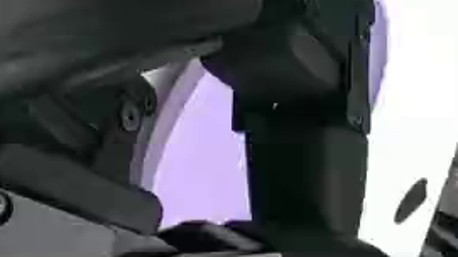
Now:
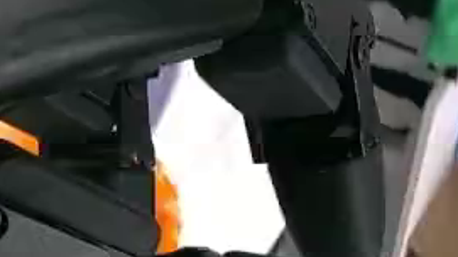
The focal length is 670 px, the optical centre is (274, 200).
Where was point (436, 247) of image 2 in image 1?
out of view
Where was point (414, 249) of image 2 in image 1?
out of view
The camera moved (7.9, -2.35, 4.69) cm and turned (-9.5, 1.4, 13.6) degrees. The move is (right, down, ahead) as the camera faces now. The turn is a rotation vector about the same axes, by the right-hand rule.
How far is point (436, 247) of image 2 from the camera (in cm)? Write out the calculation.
Same point in image 1: out of view, so can't triangulate
Depth: about 131.0 cm
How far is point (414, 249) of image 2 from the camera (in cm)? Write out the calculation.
Same point in image 1: out of view, so can't triangulate
Depth: about 132.1 cm
